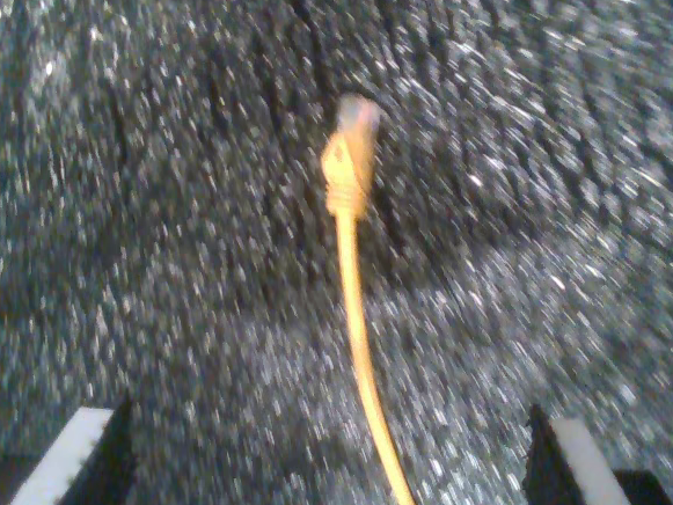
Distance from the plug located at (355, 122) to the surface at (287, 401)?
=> 10.5cm
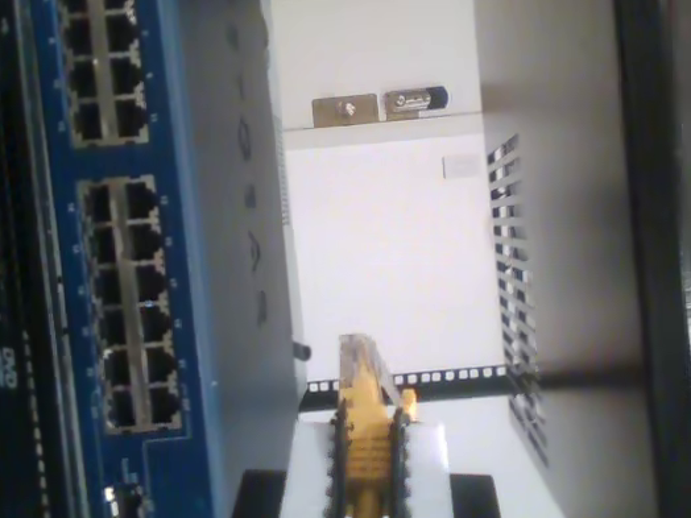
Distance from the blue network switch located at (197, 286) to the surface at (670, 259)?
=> 15.6cm
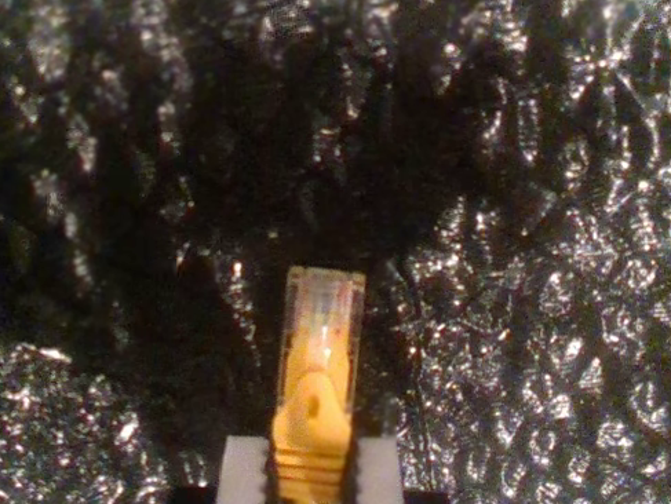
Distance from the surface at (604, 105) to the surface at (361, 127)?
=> 3.4cm
